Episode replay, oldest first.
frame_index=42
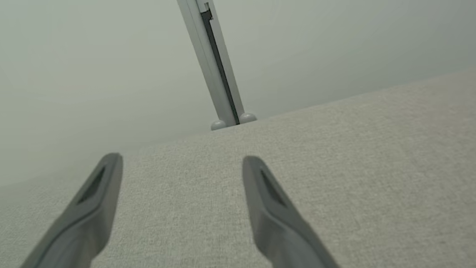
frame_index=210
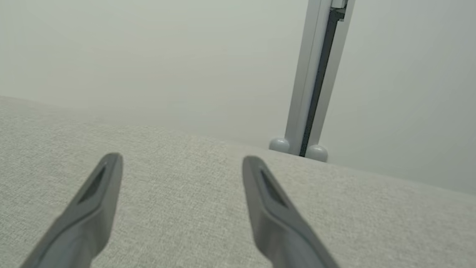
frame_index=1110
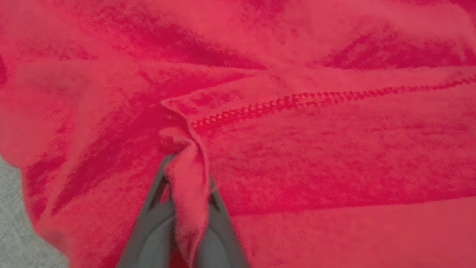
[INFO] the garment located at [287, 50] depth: 150 mm.
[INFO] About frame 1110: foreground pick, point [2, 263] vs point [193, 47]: Point [2, 263].
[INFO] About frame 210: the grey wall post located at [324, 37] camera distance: 541 mm.
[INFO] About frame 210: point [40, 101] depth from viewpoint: 799 mm.
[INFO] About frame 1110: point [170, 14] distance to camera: 148 mm.
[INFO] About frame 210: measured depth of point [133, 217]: 210 mm.
